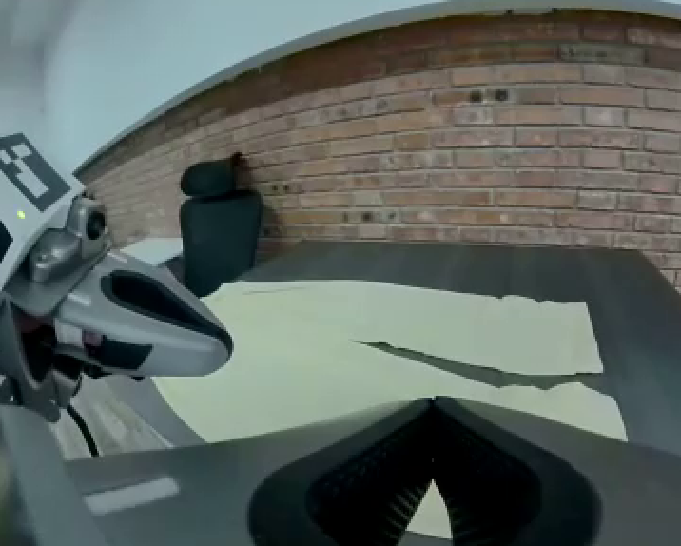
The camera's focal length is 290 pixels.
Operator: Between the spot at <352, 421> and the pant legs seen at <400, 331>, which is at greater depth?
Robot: The pant legs seen at <400, 331>.
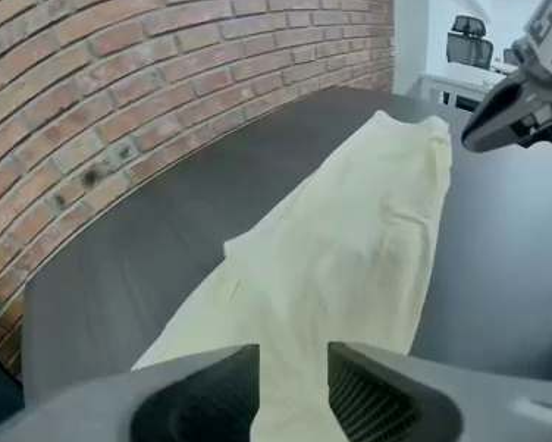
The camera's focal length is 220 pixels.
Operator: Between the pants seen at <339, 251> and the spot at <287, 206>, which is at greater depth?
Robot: The spot at <287, 206>.
